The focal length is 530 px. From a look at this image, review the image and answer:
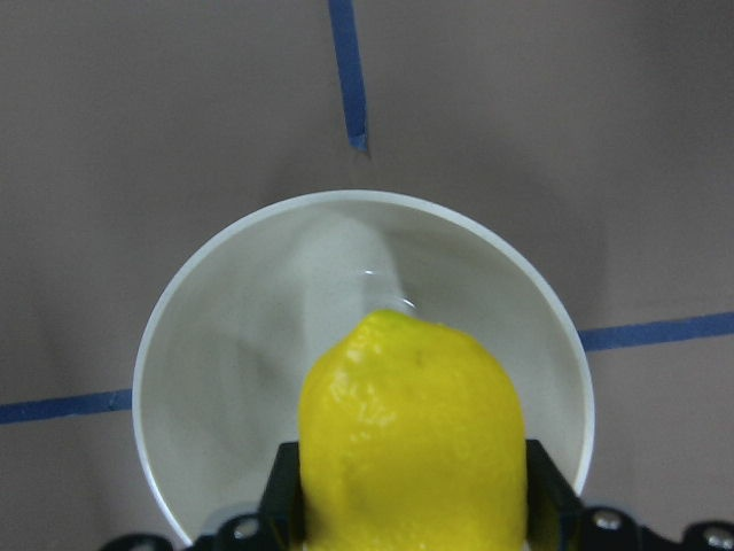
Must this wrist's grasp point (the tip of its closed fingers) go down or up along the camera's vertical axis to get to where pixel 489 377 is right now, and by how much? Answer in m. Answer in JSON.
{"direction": "up", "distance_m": 0.030}

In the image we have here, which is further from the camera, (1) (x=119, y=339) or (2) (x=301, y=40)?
(1) (x=119, y=339)

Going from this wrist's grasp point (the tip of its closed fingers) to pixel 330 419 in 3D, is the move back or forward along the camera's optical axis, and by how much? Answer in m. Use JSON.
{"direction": "back", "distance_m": 0.025}

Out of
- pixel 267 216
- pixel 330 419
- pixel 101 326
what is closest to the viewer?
pixel 330 419

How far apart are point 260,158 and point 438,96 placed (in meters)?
0.081

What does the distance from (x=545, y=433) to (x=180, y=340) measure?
135 mm

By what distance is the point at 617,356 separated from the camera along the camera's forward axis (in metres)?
0.235

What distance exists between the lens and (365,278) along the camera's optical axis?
0.772 feet

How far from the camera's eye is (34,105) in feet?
0.783

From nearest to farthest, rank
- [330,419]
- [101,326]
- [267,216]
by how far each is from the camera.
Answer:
1. [330,419]
2. [267,216]
3. [101,326]

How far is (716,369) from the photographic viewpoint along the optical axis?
0.232 metres

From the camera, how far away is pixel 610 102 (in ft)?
0.716

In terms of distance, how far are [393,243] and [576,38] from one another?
111 millimetres

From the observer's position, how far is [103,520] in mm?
271

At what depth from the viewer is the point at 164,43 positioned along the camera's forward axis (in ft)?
0.753

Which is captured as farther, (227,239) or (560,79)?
(560,79)

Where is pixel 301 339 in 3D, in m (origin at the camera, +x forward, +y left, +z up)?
(0.240, 0.031, -0.029)

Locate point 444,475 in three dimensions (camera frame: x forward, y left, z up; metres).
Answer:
(0.129, -0.018, -0.049)

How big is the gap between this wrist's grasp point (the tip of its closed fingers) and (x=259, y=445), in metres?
0.093

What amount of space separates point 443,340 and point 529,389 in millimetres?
77

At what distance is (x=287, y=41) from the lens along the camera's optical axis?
0.739ft

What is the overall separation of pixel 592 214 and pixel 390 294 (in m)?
0.092

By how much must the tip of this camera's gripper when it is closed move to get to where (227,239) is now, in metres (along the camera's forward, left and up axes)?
(0.009, 0.057, 0.069)

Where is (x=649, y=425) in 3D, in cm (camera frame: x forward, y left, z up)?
(23.9, -12.6, -6.7)

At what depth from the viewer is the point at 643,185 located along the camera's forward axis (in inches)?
8.75

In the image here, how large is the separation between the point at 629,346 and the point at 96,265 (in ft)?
0.800

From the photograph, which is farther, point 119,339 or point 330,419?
point 119,339
